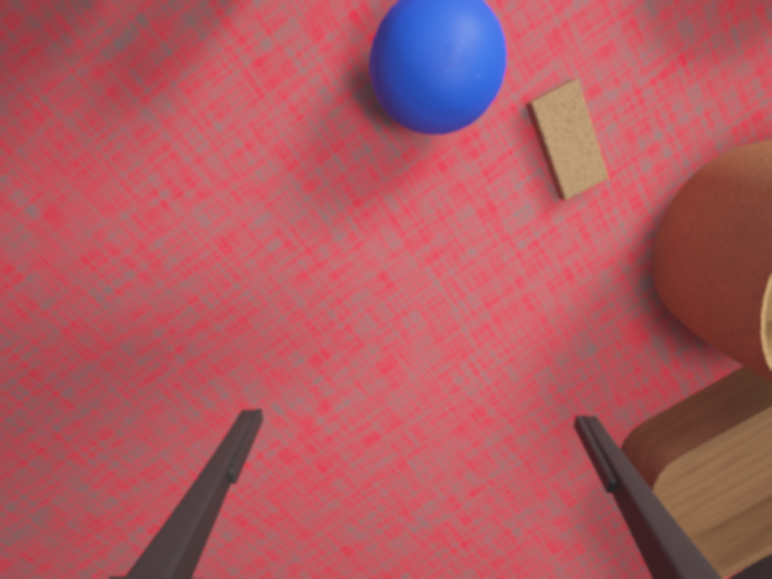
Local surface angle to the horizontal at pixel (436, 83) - 23°
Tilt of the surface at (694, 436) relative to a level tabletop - 90°
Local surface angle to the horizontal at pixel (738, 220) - 88°
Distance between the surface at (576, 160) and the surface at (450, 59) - 11.9 centimeters
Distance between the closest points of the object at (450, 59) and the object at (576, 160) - 3.4 centimeters
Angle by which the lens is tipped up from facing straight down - 20°
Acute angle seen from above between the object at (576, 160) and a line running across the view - 64°
